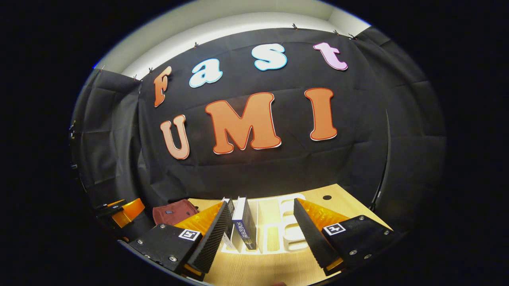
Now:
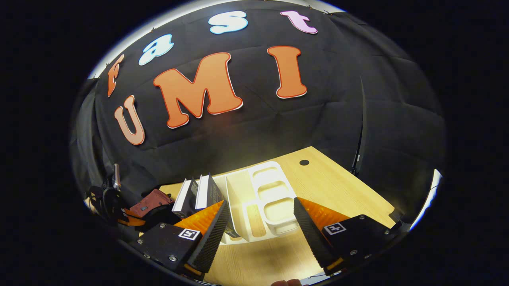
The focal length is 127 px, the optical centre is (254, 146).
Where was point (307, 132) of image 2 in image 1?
[334, 171]
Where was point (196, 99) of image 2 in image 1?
[242, 133]
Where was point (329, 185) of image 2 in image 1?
hidden
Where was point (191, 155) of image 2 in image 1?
[228, 179]
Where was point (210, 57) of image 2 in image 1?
[257, 96]
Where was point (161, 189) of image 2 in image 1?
[190, 200]
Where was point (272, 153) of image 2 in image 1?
[300, 187]
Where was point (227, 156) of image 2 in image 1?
[260, 185]
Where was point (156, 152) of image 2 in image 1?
[195, 170]
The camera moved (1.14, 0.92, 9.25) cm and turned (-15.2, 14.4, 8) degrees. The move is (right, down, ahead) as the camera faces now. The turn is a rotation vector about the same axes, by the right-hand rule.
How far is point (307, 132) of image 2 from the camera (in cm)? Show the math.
In image 1: (334, 171)
Lens distortion: too large to triangulate
Depth by eye ≈ 67.5 cm
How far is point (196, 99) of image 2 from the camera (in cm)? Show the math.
In image 1: (242, 133)
Lens distortion: too large to triangulate
Depth by eye ≈ 44.4 cm
